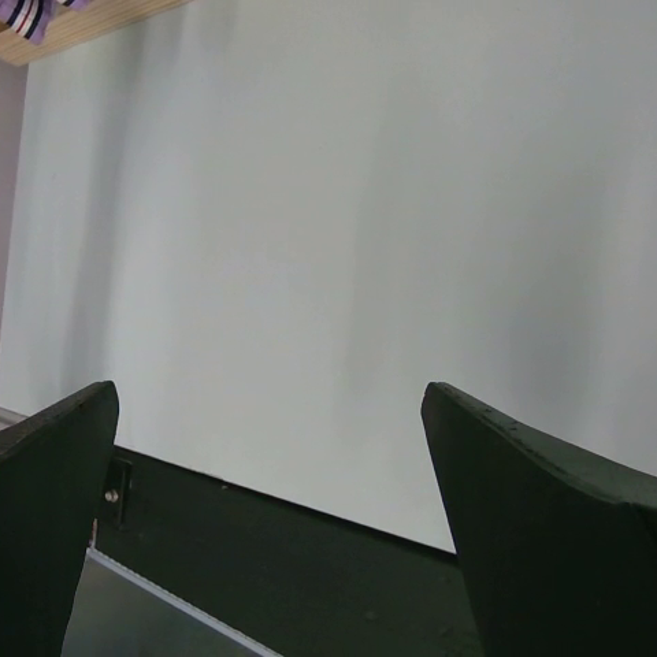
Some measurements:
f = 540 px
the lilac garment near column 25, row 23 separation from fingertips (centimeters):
43.8
